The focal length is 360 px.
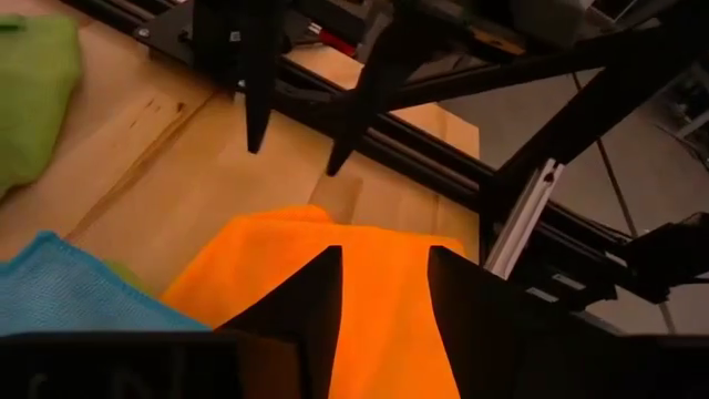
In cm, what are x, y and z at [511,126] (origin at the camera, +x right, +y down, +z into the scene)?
(103.2, -50.9, 239.5)

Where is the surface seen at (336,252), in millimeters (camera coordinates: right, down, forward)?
(-6, 13, 98)

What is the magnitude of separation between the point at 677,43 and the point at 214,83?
41.5cm

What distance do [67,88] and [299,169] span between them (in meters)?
0.202

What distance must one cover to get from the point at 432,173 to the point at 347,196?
4.66 inches

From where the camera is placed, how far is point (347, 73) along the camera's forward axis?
1.642 ft

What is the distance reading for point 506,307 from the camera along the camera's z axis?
0.067m

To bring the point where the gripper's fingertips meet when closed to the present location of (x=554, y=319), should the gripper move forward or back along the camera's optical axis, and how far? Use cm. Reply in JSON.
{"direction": "back", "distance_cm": 4.7}

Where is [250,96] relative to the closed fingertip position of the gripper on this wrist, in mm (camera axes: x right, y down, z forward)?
(-54, -63, 37)

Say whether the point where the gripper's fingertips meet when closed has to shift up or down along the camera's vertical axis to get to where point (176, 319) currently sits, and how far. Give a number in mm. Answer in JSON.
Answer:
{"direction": "down", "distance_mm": 48}

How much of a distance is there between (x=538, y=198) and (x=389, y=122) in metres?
0.188

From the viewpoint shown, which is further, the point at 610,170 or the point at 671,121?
the point at 671,121

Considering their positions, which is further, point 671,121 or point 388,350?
point 671,121

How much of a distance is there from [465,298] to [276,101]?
1.182 ft

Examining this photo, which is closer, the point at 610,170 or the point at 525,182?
the point at 525,182

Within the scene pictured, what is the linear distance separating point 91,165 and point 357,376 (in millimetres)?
258

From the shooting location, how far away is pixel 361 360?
0.868 feet

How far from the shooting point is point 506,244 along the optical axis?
371 mm

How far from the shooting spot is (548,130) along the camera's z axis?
0.361 m

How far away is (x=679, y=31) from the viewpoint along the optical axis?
0.878ft

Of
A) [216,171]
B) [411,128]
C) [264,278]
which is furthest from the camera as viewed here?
[411,128]

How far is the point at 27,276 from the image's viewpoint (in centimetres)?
17.6

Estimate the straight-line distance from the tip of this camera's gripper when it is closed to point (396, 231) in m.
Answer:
0.261

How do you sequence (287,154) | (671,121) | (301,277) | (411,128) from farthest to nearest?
1. (671,121)
2. (411,128)
3. (287,154)
4. (301,277)

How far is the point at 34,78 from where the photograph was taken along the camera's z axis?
279mm

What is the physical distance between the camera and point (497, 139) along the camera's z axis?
2.215m

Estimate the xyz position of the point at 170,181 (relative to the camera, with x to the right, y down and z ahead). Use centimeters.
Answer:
(-15.5, -1.8, 29.5)
